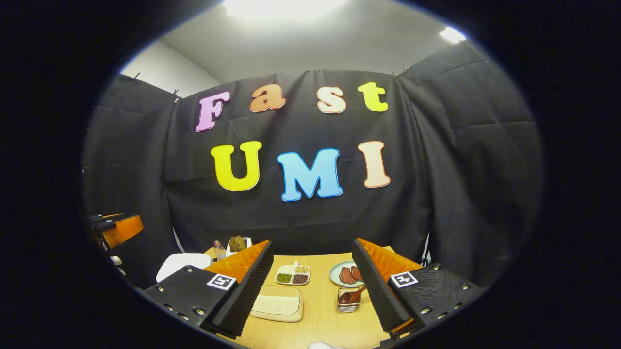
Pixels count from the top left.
how far between the point at (305, 84) and the point at (383, 106)
Answer in meters.
0.565 m

Which has the larger depth value, the point at (299, 290) or the point at (383, 106)?
The point at (383, 106)

How far away from the viewer does the point at (353, 154) sit, in meters?
0.885 m

Which is farther from the spot the photo was taken from, the point at (302, 262) or the point at (293, 142)?
The point at (293, 142)

Depth estimate for the point at (287, 234), please. Answer in meters.
0.869 m

